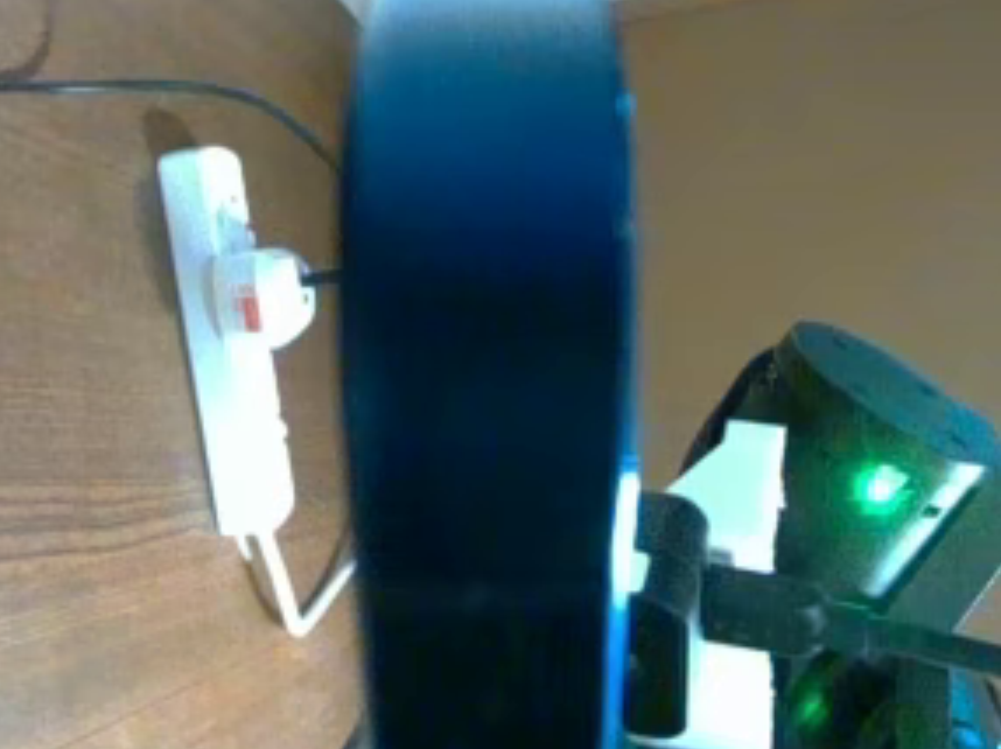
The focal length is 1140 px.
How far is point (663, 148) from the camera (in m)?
1.011
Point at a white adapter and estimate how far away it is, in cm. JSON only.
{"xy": [243, 295], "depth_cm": 57.3}
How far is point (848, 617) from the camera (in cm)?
25.6
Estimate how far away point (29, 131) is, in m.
0.472
